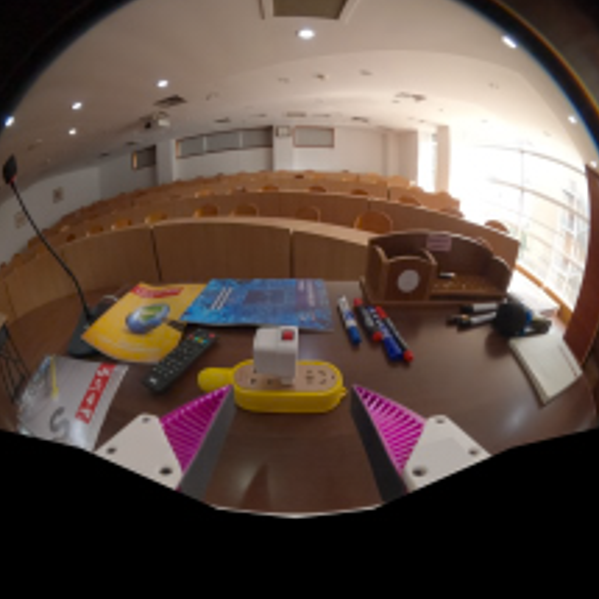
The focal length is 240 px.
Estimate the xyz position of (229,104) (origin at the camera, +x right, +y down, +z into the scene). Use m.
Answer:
(-1.190, -3.371, 3.045)

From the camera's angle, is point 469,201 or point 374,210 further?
point 469,201

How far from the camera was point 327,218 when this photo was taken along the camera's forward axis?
2925 mm

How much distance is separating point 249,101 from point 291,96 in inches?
28.84

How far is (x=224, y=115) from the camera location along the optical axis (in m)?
3.818

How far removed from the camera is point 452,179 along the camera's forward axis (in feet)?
13.819

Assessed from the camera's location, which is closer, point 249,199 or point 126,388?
point 126,388

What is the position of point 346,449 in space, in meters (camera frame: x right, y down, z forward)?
(0.053, 0.165, 0.227)

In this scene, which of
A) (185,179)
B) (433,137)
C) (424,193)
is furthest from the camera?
(185,179)

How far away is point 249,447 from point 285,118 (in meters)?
6.400

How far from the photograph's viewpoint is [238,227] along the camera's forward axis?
200.1cm

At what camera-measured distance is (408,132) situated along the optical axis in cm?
509.1

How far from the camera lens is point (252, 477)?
19.6 centimetres

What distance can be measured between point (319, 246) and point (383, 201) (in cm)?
138.0

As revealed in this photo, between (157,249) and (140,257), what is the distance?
311 mm

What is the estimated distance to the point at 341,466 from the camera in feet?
0.686

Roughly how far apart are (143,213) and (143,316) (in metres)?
4.008

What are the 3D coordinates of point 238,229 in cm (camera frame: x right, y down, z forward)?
(-52.9, -60.3, 200.8)

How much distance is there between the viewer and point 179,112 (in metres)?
2.855

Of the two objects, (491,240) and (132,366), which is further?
(491,240)

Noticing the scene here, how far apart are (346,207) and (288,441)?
286.8 centimetres

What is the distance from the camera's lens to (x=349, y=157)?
6.175 meters

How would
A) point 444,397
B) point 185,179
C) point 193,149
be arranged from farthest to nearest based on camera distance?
point 185,179, point 193,149, point 444,397
